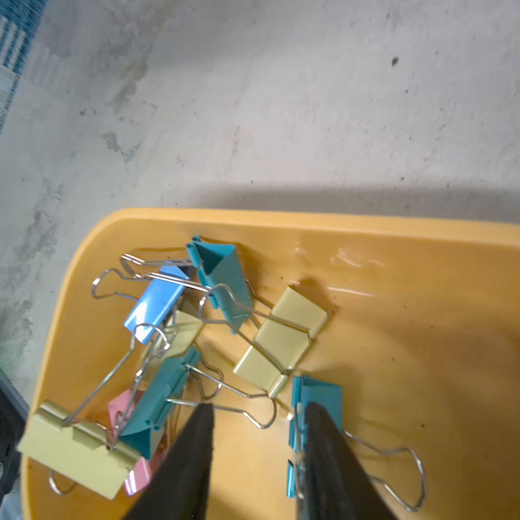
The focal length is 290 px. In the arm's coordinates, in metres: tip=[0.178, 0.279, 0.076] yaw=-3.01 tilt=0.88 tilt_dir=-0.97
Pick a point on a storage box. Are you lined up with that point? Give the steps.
Storage box: pixel (297, 216)
Where the gripper would land if lowered straight down: (321, 399)
Error right in the picture ≈ 0.016 m (measured in the arm's xy plane; from this camera angle, the point appears left of the landing spot)
Error up in the picture ≈ 0.063 m
Picture right, in the arm's axes = (cos(yaw), sin(yaw)) = (cos(-3.01), sin(-3.01)) = (-0.991, -0.131)
Picture up, in the arm's axes = (-sin(yaw), cos(yaw)) = (0.131, -0.991)
Move = error right * picture right + error up * picture up = 0.016 * (-0.991, -0.131) + 0.063 * (0.131, -0.991) = (-0.008, -0.065) m
New position = tip + move = (0.178, 0.279) + (-0.008, -0.065) = (0.170, 0.214) m
Length of the move = sqrt((-0.008)^2 + (-0.065)^2) = 0.065 m
Lined up (within 0.02 m)? 0.065 >= 0.02, so no
